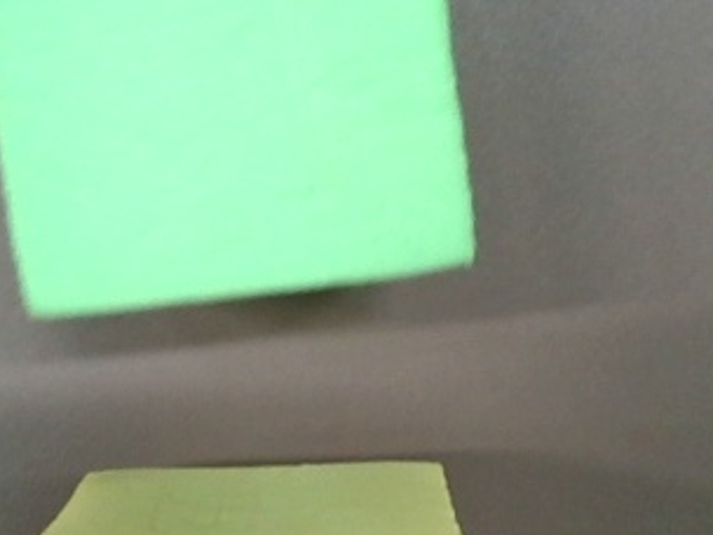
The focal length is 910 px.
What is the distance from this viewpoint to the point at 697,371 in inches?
6.88

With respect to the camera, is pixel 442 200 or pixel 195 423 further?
pixel 195 423

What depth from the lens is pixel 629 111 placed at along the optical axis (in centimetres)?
16.7

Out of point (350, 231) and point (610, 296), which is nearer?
point (350, 231)

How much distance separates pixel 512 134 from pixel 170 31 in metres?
0.072

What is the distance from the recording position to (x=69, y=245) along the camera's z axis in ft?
0.408

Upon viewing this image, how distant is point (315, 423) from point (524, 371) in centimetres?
4.1

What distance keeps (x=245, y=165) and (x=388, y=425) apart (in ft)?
0.235

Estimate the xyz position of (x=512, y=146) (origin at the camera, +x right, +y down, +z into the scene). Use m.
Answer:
(0.029, -0.022, 0.169)

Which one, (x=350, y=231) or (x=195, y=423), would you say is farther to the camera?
(x=195, y=423)

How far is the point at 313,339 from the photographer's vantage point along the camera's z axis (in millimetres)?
173

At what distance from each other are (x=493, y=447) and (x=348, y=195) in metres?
0.074

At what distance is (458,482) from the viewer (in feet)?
0.582

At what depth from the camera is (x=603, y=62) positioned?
6.54 inches

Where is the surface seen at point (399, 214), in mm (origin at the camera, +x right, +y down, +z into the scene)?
(6, -7, 125)

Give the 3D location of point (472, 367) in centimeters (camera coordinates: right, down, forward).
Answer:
(2.2, 1.9, 17.4)

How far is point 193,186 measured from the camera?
4.87 inches

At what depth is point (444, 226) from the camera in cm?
12.5

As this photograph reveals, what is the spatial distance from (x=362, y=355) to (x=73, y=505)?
0.194 ft

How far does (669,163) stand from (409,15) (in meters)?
0.071

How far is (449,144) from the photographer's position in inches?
4.87
